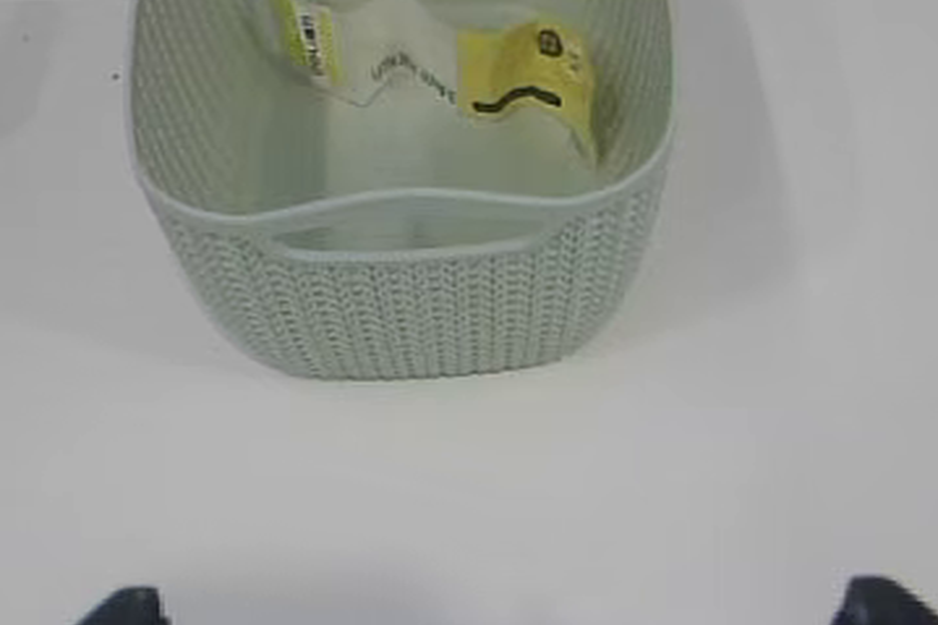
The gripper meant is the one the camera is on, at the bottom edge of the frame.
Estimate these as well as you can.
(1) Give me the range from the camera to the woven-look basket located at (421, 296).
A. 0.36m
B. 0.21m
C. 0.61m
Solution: A
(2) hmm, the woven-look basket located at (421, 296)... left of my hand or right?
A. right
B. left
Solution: B
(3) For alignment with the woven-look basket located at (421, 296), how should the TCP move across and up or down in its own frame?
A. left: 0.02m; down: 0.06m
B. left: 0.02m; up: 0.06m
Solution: A
